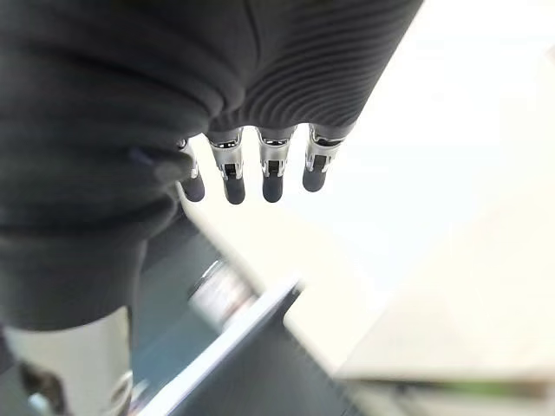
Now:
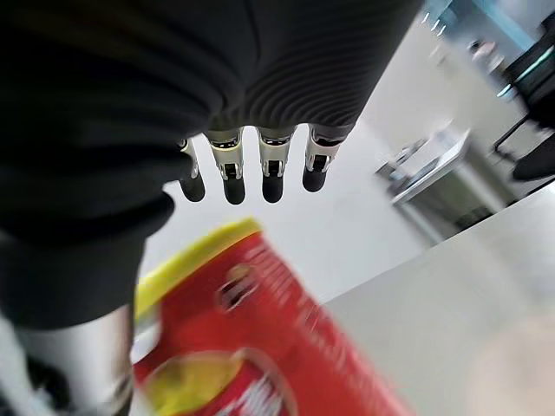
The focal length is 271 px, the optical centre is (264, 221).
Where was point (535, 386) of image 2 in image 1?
out of view
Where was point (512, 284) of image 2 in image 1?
out of view
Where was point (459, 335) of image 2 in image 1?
out of view
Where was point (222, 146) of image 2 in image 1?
on the gripper
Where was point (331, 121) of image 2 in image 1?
on the gripper
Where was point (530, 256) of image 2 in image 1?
out of view
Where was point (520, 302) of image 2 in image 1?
out of view
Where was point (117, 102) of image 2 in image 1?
on the gripper
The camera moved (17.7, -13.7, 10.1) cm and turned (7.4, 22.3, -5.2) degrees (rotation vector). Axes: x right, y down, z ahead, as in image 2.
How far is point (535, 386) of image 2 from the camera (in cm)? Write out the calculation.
In image 1: out of view, so can't triangulate
Depth by eye ≈ 19.6 cm
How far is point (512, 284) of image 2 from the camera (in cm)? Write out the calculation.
In image 1: out of view, so can't triangulate
Depth by eye ≈ 30.5 cm
